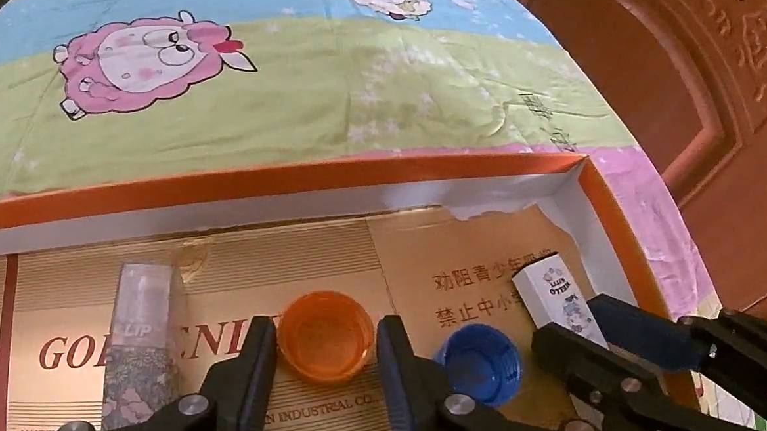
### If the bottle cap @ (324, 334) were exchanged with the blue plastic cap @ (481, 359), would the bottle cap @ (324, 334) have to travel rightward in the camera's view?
Yes.

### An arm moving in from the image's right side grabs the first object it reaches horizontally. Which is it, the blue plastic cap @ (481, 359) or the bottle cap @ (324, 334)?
The blue plastic cap.

